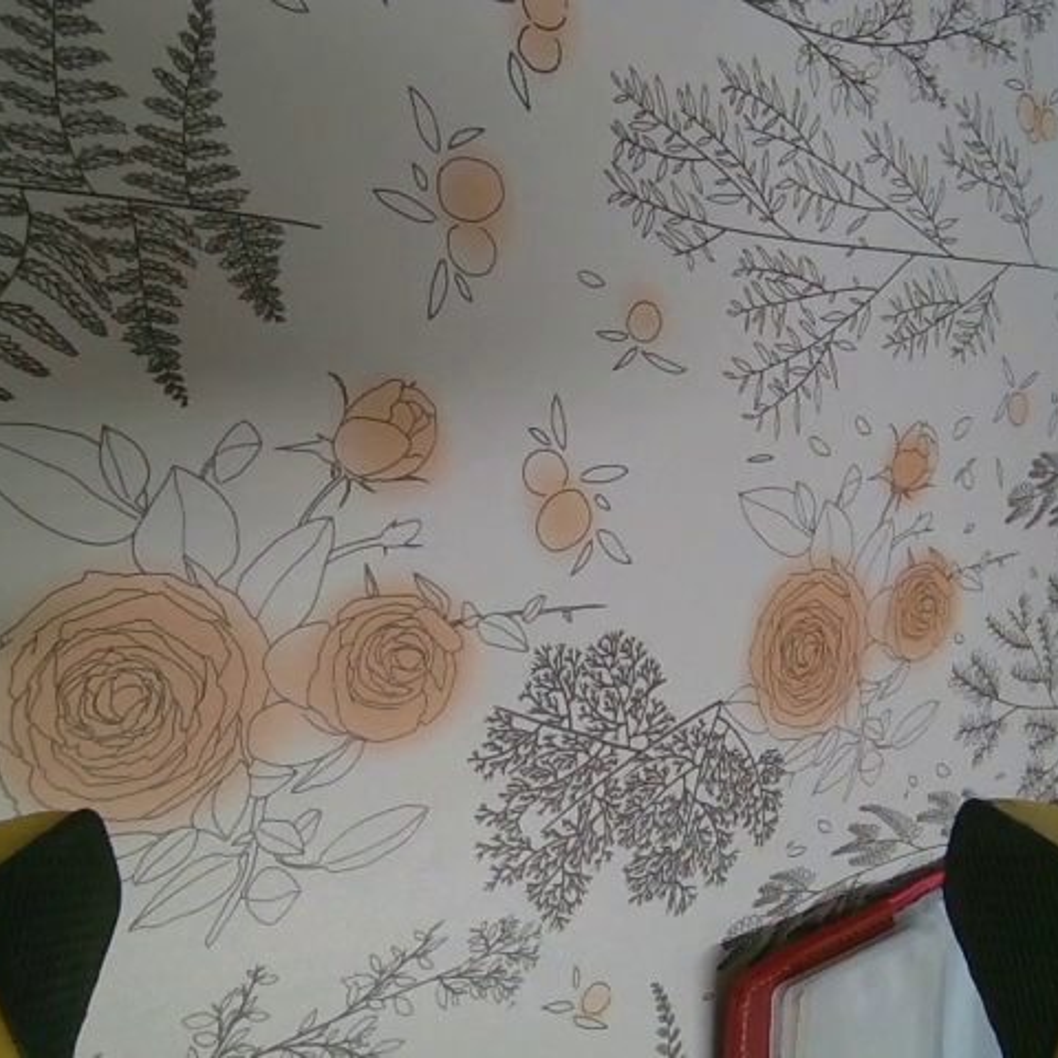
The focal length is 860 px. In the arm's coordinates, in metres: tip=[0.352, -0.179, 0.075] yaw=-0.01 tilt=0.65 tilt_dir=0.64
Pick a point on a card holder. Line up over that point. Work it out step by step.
Card holder: at (770, 999)
Spot straight below the gripper: (341, 713)
Error right in the image ~ 0.098 m
Error up in the image ~ -0.082 m
Image right, in the arm's axes = (cos(yaw), sin(yaw)) = (cos(-0.01), sin(-0.01)) = (1.000, -0.010)
Image up, in the arm's axes = (-sin(yaw), cos(yaw)) = (0.010, 1.000)
Move = error right * image right + error up * image up = 0.098 * (1.000, -0.010) + (-0.082) * (0.010, 1.000) = (0.097, -0.083) m
Target = tip + move = (0.352, -0.179) + (0.097, -0.083) = (0.449, -0.262) m
Distance to move = sqrt(0.097**2 + (-0.083)**2) = 0.128 m
Already lined up (within 0.02 m)? 0.128 >= 0.02, so no
